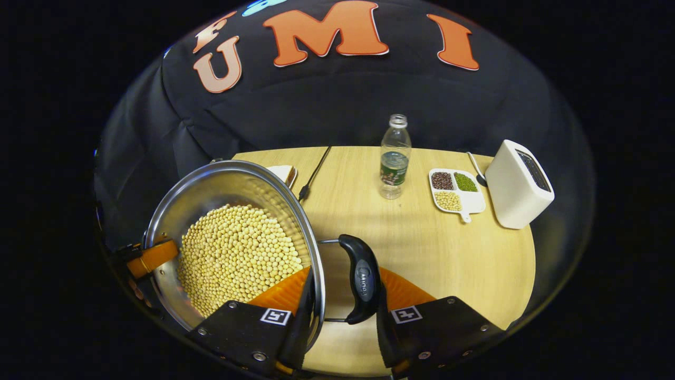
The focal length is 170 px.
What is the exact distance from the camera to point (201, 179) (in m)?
0.170

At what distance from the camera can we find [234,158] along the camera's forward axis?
67.1 centimetres

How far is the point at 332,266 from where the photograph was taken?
1.034 feet

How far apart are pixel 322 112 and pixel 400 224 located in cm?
47.7

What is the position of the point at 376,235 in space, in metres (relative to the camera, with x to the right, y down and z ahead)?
(0.084, 0.100, 0.350)

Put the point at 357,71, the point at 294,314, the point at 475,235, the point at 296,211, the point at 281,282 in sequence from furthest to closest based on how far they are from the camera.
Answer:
the point at 357,71, the point at 475,235, the point at 296,211, the point at 281,282, the point at 294,314

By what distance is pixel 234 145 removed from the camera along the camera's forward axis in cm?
74.0

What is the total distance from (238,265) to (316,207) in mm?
283

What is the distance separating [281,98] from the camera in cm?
48.8

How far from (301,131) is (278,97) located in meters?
0.181

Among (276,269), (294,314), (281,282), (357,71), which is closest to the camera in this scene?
(294,314)

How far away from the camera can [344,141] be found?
0.636 m

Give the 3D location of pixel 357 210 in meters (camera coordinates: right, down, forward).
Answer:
(0.047, 0.044, 0.402)

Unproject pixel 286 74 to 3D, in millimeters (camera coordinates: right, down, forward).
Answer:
(-168, -438, 396)

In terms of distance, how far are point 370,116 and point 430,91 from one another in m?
0.235

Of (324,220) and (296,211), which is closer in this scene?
(296,211)

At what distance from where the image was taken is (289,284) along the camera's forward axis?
0.099 meters

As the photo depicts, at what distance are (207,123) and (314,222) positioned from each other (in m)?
0.812

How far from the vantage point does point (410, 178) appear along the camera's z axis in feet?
1.445

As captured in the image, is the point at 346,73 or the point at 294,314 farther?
the point at 346,73

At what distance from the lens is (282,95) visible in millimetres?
473

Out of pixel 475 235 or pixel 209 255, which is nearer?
pixel 209 255

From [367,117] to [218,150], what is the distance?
800mm
